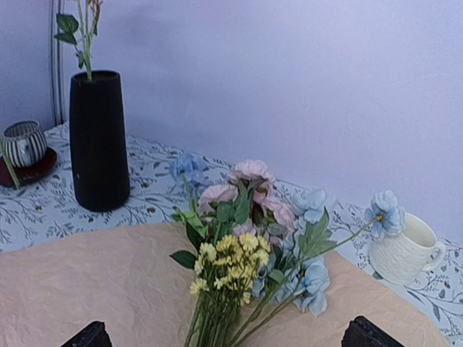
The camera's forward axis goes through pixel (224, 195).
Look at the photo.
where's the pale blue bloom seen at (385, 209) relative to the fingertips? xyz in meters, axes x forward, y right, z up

[0.235, 0.211, 0.033]

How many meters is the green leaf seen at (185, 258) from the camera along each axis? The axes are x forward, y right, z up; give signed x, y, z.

[0.335, -0.047, -0.077]

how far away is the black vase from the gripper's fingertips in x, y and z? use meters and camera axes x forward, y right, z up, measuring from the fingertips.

[0.280, -0.180, 0.108]

